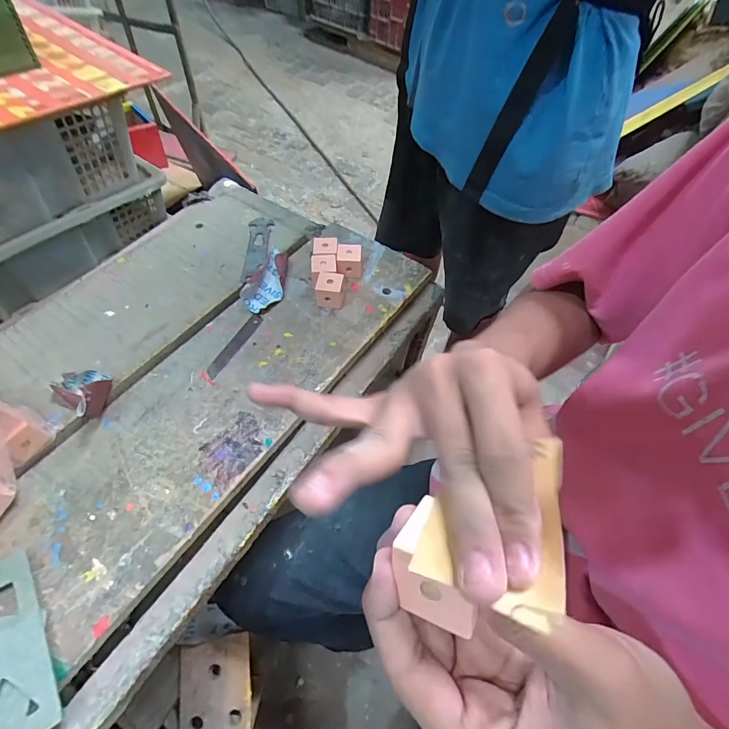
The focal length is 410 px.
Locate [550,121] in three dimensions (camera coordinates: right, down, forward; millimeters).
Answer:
(197, -257, 429)

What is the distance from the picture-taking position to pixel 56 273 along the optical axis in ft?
2.30

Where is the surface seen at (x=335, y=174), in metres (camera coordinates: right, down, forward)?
(-0.129, -0.853, 1.823)

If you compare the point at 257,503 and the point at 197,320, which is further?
the point at 197,320

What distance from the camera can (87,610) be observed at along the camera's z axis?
1.101ft

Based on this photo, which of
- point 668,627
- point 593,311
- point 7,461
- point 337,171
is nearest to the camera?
point 668,627

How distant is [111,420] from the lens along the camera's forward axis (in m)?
0.43

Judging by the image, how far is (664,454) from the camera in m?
0.22

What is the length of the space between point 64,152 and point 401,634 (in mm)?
788

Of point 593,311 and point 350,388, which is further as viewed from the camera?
point 350,388

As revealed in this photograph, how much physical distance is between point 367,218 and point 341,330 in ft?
4.27

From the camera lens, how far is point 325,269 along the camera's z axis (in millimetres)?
508

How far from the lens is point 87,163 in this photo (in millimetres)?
655

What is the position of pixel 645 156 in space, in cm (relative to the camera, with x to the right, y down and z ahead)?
(112.5, -83.2, 162.3)

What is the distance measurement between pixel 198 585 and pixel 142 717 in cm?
34.9

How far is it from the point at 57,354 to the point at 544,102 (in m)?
0.60

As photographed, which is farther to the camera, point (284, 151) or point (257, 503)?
point (284, 151)

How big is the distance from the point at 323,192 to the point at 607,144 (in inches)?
56.63

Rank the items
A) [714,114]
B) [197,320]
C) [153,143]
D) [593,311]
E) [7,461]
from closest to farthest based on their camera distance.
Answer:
[593,311]
[7,461]
[197,320]
[153,143]
[714,114]

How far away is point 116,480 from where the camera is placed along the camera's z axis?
39.3 cm

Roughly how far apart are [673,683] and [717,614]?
0.289ft

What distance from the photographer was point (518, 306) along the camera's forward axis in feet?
1.09

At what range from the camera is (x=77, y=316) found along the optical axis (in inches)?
19.77
